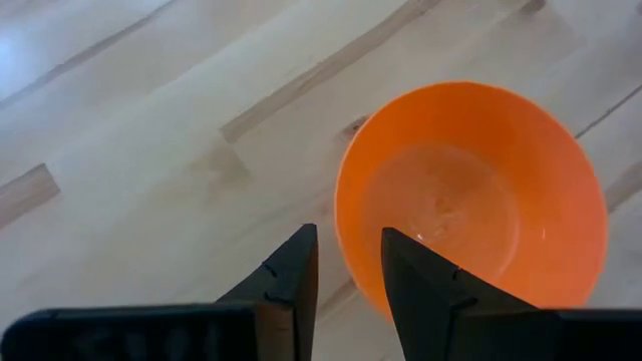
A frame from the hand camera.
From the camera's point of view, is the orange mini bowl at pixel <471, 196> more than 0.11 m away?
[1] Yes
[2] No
1
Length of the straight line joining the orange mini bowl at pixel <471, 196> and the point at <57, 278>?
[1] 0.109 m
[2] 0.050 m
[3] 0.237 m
3
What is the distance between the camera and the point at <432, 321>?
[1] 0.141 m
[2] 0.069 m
2
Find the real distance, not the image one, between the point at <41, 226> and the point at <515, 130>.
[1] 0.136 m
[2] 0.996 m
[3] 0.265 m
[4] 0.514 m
3
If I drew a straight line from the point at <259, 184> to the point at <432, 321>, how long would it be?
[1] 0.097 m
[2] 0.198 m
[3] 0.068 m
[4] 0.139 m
4
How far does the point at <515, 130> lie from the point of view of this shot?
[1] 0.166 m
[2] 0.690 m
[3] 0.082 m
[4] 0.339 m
1
